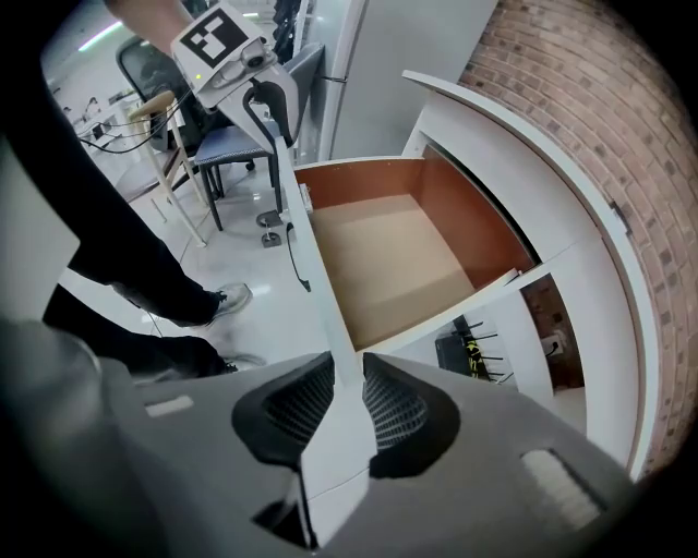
| camera range gap the point at (448, 330) over the point at (320, 129) | 29.2 cm |
| the point at (445, 354) depth estimate | 68.6 cm |
| the point at (478, 325) depth from viewpoint | 65.0 cm |
| point-to-point distance the point at (320, 129)–the point at (288, 337) | 81.0 cm |
| the point at (393, 280) depth (from camera) | 27.4 cm |
